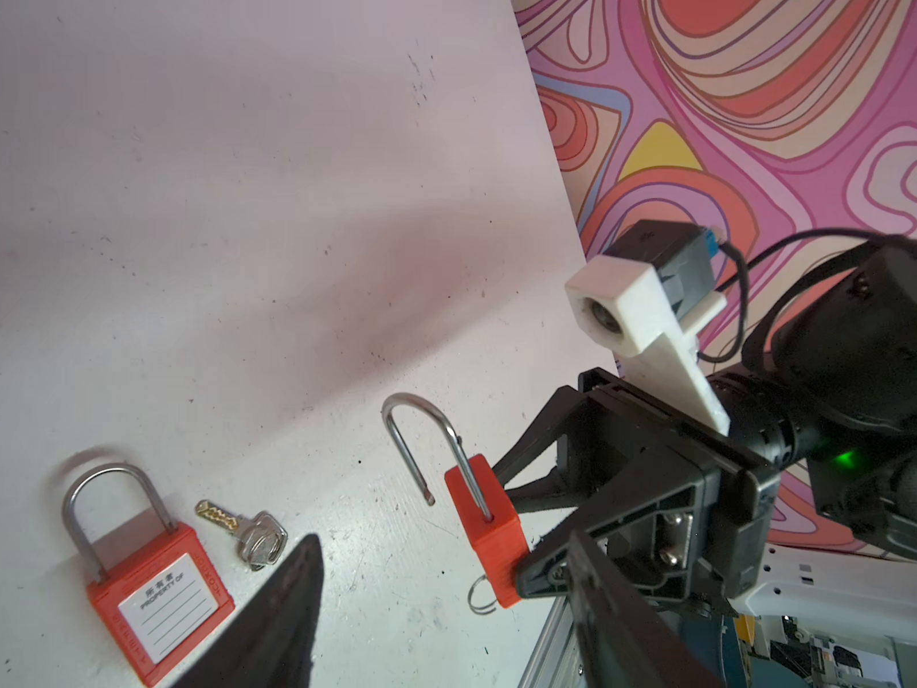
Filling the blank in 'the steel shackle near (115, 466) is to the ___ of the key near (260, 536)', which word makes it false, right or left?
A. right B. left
A
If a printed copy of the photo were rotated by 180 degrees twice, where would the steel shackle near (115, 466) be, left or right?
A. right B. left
B
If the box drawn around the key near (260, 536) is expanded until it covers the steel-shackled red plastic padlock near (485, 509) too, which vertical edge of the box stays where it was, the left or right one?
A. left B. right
A
